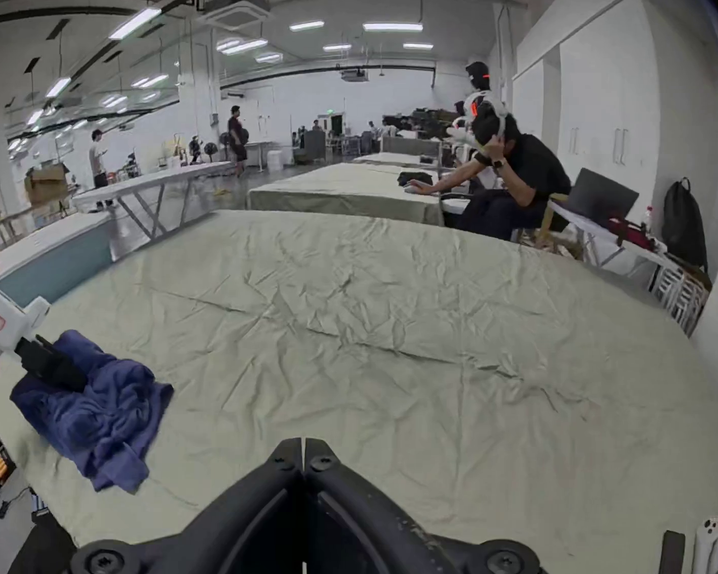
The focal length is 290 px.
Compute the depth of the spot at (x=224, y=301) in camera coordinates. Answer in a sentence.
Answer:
Along the camera's viewing axis, the spot at (x=224, y=301) is 21.5 inches out.
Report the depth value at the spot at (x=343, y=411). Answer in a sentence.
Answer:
From the lens, the spot at (x=343, y=411) is about 13.7 inches away.
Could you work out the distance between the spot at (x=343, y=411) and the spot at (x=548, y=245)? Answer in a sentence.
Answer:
The spot at (x=343, y=411) and the spot at (x=548, y=245) sit about 61.5 inches from each other.
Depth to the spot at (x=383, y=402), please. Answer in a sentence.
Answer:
The camera depth at the spot at (x=383, y=402) is 14.4 inches.
